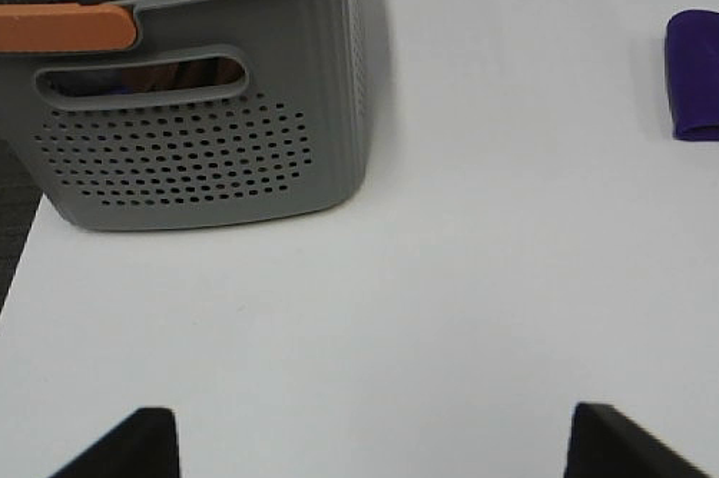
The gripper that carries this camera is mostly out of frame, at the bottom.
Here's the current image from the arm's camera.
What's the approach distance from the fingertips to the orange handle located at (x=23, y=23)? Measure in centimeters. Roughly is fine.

Approximately 28 cm.

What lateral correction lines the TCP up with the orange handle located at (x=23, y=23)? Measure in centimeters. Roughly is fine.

Just about 17 cm to the left.

